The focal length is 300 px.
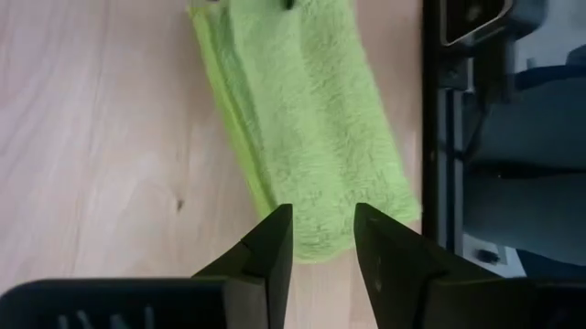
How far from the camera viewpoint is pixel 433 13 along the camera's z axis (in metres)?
0.204

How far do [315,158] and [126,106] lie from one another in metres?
0.102

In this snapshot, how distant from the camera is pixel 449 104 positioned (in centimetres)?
20.0

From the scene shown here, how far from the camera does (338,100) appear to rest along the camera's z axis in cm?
16.3

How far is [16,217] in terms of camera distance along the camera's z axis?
0.137 m

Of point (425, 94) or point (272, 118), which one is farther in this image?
point (425, 94)

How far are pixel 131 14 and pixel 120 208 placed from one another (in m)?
0.105

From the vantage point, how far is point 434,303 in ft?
0.177

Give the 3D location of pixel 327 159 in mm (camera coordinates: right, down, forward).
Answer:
(17, -4, 158)

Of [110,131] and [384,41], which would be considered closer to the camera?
[110,131]

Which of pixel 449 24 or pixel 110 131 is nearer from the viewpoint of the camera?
pixel 110 131

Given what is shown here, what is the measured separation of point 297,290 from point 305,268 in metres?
0.013

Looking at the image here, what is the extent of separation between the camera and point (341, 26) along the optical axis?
166 millimetres

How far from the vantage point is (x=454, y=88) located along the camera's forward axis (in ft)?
0.654

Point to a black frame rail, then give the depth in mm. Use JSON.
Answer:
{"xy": [430, 137], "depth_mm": 198}

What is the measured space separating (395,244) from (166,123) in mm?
134

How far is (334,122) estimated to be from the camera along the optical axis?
6.36 inches

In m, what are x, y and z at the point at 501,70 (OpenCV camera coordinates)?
(0.116, -0.055, 0.166)
